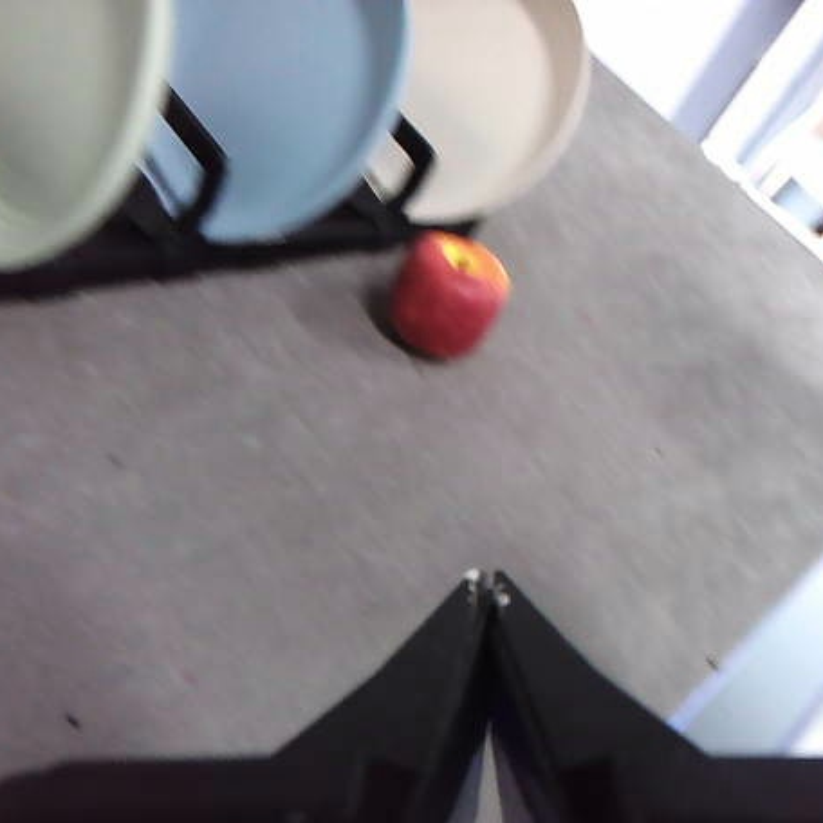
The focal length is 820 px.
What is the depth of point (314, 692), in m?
0.341
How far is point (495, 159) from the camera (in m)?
0.563
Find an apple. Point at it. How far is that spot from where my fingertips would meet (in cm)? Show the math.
Where the fingertips would meet: pixel (485, 599), depth ≈ 13.3 cm
Apple: pixel (448, 295), depth ≈ 47.3 cm
Forward = object depth − fingertip depth = 47.3 − 13.3 = 34.0 cm
Right of the fingertips ≈ -2.2 cm
Down from the fingertips ≈ -10.7 cm
Total distance = √(forward² + right² + down²) = √(34.0² + (-2.2)² + (-10.7)²) = 35.7 cm
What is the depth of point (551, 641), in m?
0.105
